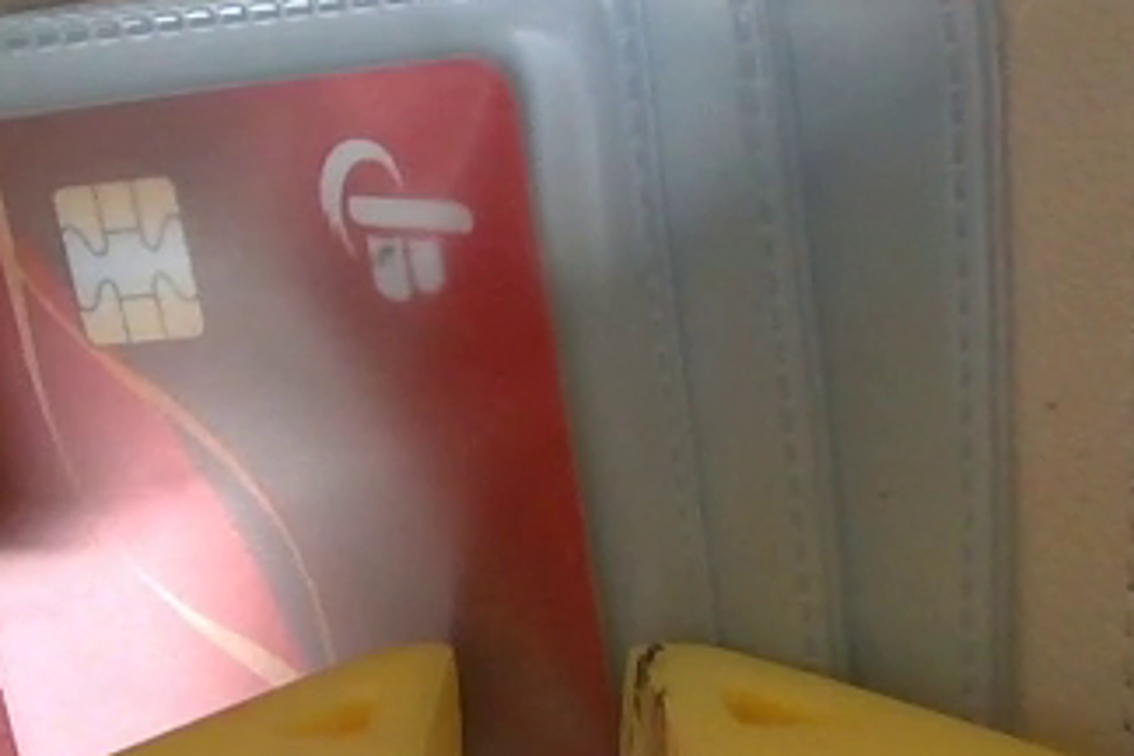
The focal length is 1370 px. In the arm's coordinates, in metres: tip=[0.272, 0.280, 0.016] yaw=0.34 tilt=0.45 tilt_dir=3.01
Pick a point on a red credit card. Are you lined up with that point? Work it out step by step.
Red credit card: at (173, 386)
Going straight down, the gripper lands at: (556, 705)
Offset right in the image ≈ -0.024 m
Offset up in the image ≈ 0.023 m
Image right, in the arm's axes = (cos(yaw), sin(yaw)) = (cos(0.34), sin(0.34)) = (0.943, 0.333)
Image up, in the arm's axes = (-sin(yaw), cos(yaw)) = (-0.333, 0.943)
Move = offset right · image right + offset up · image up = -0.024 · (0.943, 0.333) + 0.023 · (-0.333, 0.943) = (-0.030, 0.014) m
Goal = tip + move = (0.272, 0.280) + (-0.030, 0.014) = (0.242, 0.294) m
Distance to move = √((-0.030)² + 0.014²) = 0.033 m
Lined up (within 0.02 m)? 0.033 ≥ 0.02, so no
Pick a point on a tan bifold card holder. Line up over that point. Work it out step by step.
Tan bifold card holder: at (866, 141)
Going straight down, the gripper lands at: (556, 705)
Offset right in the image ≈ 0.019 m
Offset up in the image ≈ 0.041 m
Image right, in the arm's axes = (cos(yaw), sin(yaw)) = (cos(0.34), sin(0.34)) = (0.943, 0.333)
Image up, in the arm's axes = (-sin(yaw), cos(yaw)) = (-0.333, 0.943)
Move = offset right · image right + offset up · image up = 0.019 · (0.943, 0.333) + 0.041 · (-0.333, 0.943) = (0.004, 0.045) m
Goal = tip + move = (0.272, 0.280) + (0.004, 0.045) = (0.276, 0.325) m
Distance to move = √(0.004² + 0.045²) = 0.045 m
Lined up before moving (within 0.02 m)? 0.045 ≥ 0.02, so no
